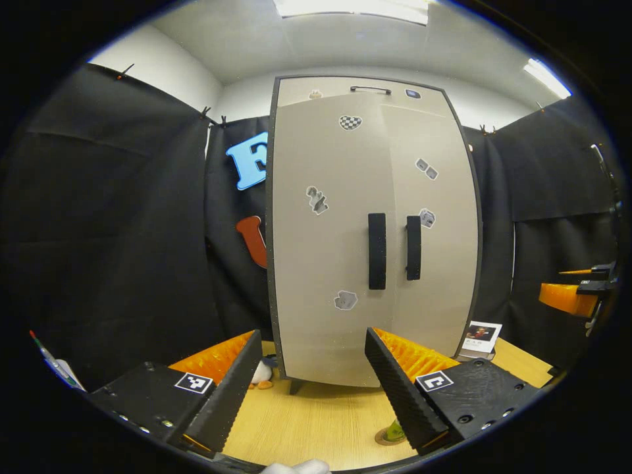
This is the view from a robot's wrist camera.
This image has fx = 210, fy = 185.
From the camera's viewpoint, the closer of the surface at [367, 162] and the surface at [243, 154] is the surface at [367, 162].
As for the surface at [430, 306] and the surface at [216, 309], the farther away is the surface at [216, 309].
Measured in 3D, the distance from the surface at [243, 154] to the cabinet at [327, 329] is 104.0 centimetres.
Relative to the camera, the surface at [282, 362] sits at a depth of 45.2 centimetres.
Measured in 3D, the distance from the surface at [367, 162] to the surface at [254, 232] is 78.6 centimetres.
